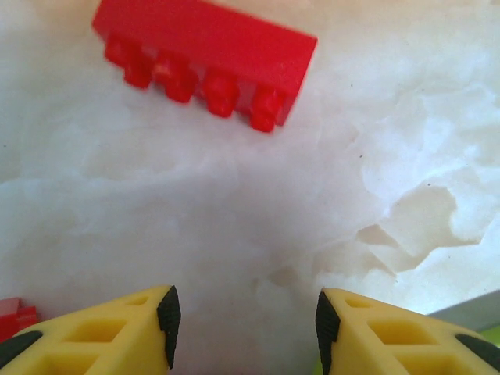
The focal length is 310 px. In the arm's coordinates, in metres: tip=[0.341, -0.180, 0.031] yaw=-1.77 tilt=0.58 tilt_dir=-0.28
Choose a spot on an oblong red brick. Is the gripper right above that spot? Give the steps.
Oblong red brick: pixel (207, 58)
Spot straight below the gripper: (244, 290)
Error right in the image ≈ -0.013 m
Error up in the image ≈ 0.074 m
Image right, in the arm's axes = (cos(yaw), sin(yaw)) = (cos(-1.77), sin(-1.77)) = (-0.198, -0.980)
Image up, in the arm's axes = (-sin(yaw), cos(yaw)) = (0.980, -0.198)
Move = error right × image right + error up × image up = -0.013 × (-0.198, -0.980) + 0.074 × (0.980, -0.198) = (0.075, -0.002) m
New position = tip + move = (0.341, -0.180) + (0.075, -0.002) = (0.416, -0.182) m
Length of the move = √(0.075² + (-0.002)²) = 0.075 m
Lined up (within 0.02 m)? 0.075 ≥ 0.02, so no
